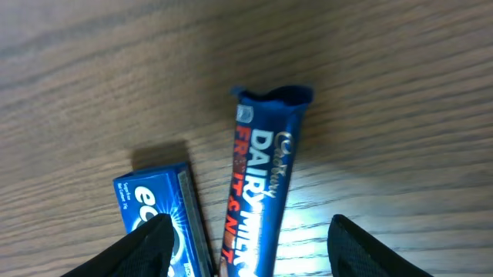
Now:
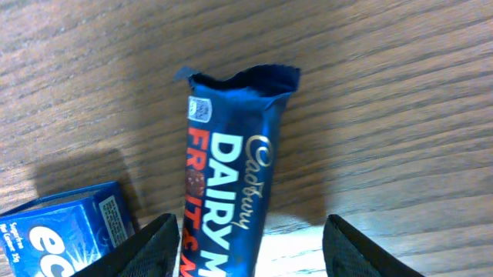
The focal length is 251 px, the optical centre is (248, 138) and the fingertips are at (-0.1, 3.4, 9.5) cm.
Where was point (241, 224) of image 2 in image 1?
[269, 194]
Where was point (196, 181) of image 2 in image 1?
[239, 162]
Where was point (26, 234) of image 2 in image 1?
[133, 190]
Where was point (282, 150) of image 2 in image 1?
[304, 145]
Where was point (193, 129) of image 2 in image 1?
[240, 127]
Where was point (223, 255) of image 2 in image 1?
[256, 214]
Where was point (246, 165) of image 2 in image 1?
[274, 152]
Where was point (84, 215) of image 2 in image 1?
[168, 181]
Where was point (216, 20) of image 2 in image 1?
[260, 53]
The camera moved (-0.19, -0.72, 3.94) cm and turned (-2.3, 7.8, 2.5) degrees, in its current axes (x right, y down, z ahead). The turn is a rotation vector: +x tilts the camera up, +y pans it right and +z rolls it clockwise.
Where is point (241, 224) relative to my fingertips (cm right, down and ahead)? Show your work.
Match in image 1: (269, 194)
Lens distortion: small
Corrected for the turn = (269, 194) rotated by (2.3, -7.8, -2.5) degrees = (237, 183)
Disparity in y = 183 − 224 = -41 px
Pixels from centre = 183 − 138 = 45 px
Depth = (focal length × move down − pixels from centre × move ahead) ÷ disparity = (251 × (-0.72) − 45 × 3.94) ÷ (-41) = (-180.72 − 177.3) ÷ (-41) = -358.02 ÷ (-41) = 8.7 cm
Right of the camera = (x − centre x) × depth ÷ focal length = (241 − 248) × 8.7 ÷ 251 = -0.2 cm
Down from the camera = (y − centre y) × depth ÷ focal length = (224 − 138) × 8.7 ÷ 251 = 3.0 cm
From the fingertips = (right, down, depth) − fingertips = (-0.2, 3.0, 8.7) − (-0.1, 3.4, 9.5) = (-0.1, -0.4, -0.8) cm
Would the fingertips close on that exact spot? yes
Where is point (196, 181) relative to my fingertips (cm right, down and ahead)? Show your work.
Match in image 1: (239, 162)
Lens distortion: small
Corrected for the turn = (239, 162) rotated by (2.3, -7.8, -2.5) degrees = (205, 153)
Disparity in y = 153 − 181 = -28 px
Pixels from centre = 153 − 138 = 15 px
Depth = (focal length × move down − pixels from centre × move ahead) ÷ disparity = (251 × (-0.72) − 15 × 3.94) ÷ (-28) = (-180.72 − 59.1) ÷ (-28) = -239.82 ÷ (-28) = 8.6 cm
Right of the camera = (x − centre x) × depth ÷ focal length = (196 − 248) × 8.6 ÷ 251 = -1.8 cm
Down from the camera = (y − centre y) × depth ÷ focal length = (181 − 138) × 8.6 ÷ 251 = 1.5 cm
From the fingertips = (right, down, depth) − fingertips = (-1.8, 1.5, 8.6) − (-0.1, 3.4, 9.5) = (-1.7, -1.9, -0.9) cm
Would the fingertips close on that exact spot? no
